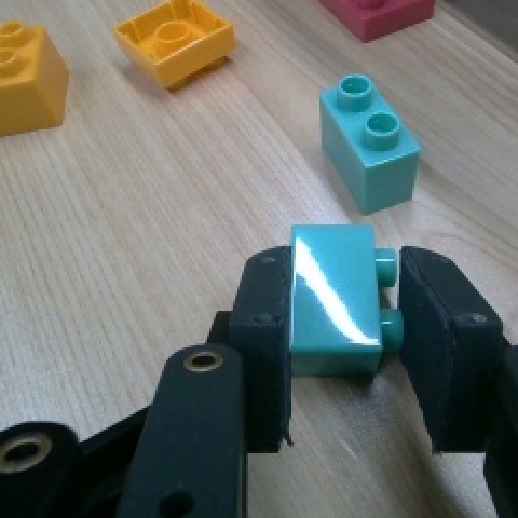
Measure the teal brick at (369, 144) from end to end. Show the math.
Real size ≈ 3.5 cm
Opposite edges: (336, 87), (402, 200)
Size in the image = √((402 − 336)² + (200 − 87)²) = 131 px
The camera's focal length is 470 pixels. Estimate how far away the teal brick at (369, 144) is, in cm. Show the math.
Depth = focal length × real size / size in the image = 470 × 3.5 / 131 = 12.6 cm
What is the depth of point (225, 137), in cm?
15.1
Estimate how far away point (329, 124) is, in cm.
12.9
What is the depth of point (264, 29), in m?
0.18
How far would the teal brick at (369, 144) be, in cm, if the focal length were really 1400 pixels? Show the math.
Depth = focal length × real size / size in the image = 1400 × 3.5 / 131 = 37.4 cm
